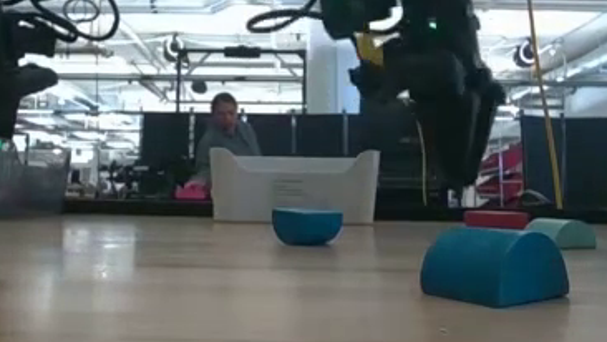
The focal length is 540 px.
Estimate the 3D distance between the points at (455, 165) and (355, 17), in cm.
15.8
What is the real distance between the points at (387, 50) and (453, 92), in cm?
8.4
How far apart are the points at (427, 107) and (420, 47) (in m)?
0.060
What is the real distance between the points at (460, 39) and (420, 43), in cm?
3.2
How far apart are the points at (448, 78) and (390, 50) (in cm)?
10.8
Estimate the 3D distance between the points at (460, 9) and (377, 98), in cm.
11.1
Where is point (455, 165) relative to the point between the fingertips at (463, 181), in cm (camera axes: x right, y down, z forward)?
-1.4, -1.6, -2.2
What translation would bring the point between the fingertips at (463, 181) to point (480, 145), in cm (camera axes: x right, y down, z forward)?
1.9, -3.1, 1.4
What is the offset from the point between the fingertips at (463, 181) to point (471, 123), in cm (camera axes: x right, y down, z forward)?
-0.6, -4.9, -3.6
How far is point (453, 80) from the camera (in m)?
0.382
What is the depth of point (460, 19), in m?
0.451
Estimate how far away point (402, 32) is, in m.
0.475
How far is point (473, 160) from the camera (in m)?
0.478
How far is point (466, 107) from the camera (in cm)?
42.5
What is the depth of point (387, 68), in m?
0.407
